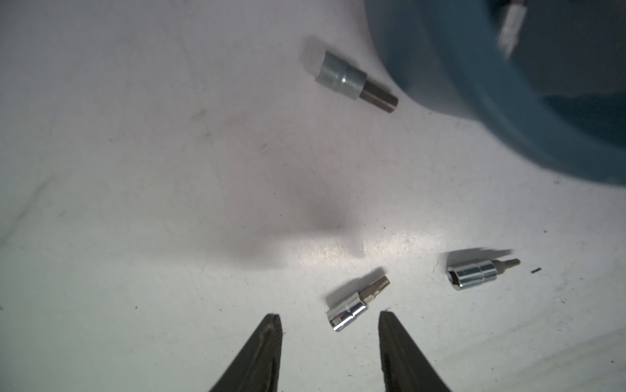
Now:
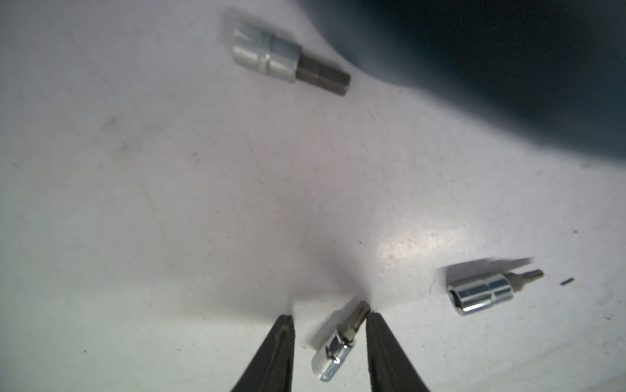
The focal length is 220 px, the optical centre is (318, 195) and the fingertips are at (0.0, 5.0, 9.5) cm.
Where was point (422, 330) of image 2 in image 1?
[423, 303]
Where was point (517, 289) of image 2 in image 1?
[500, 272]
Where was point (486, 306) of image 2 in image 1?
[477, 284]
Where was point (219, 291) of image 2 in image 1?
[264, 260]
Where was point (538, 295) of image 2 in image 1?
[514, 280]
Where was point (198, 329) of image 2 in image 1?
[240, 292]
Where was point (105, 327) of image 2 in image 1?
[159, 287]
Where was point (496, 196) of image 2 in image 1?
[491, 199]
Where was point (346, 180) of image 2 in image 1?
[381, 177]
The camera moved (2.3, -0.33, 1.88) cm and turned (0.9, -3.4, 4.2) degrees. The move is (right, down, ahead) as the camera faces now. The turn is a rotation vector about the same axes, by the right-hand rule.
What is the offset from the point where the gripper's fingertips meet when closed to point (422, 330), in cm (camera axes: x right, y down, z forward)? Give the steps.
Match in image 1: (423, 303)
Lens distortion: small
Corrected for the turn = (423, 303) rotated by (-0.9, 3.4, -4.2) degrees = (449, 302)
Parallax in y = 302 - 330 = -28 px
Pixels from centre = 302 - 195 = 107 px
Depth = (focal length * move down - pixels from centre * move ahead) / parallax = (220 * (-0.33) - 107 * 1.88) / (-28) = (-72.6 - 201.16) / (-28) = -273.76 / (-28) = 9.8 cm
Right of the camera ~ 4.6 cm
Down from the camera ~ 5.6 cm
From the fingertips = (right, down, depth) - fingertips = (4.6, 5.6, 9.8) - (0.0, 5.0, 9.5) = (4.6, 0.6, 0.3) cm
If I closed now, would that point be between the fingertips? maybe
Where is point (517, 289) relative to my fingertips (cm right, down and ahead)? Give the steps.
Match in image 1: (500, 272)
Lens distortion: small
Corrected for the turn = (500, 272) rotated by (-0.9, 3.4, -4.2) degrees = (530, 265)
Parallax in y = 265 - 289 = -24 px
Pixels from centre = 265 - 195 = 70 px
Depth = (focal length * move down - pixels from centre * move ahead) / parallax = (220 * (-0.33) - 70 * 1.88) / (-24) = (-72.6 - 131.6) / (-24) = -204.2 / (-24) = 8.5 cm
Right of the camera ~ 7.7 cm
Down from the camera ~ 3.4 cm
From the fingertips = (right, down, depth) - fingertips = (7.7, 3.4, 8.5) - (0.0, 5.0, 9.5) = (7.7, -1.6, -1.0) cm
If I closed now, would that point be between the fingertips? no
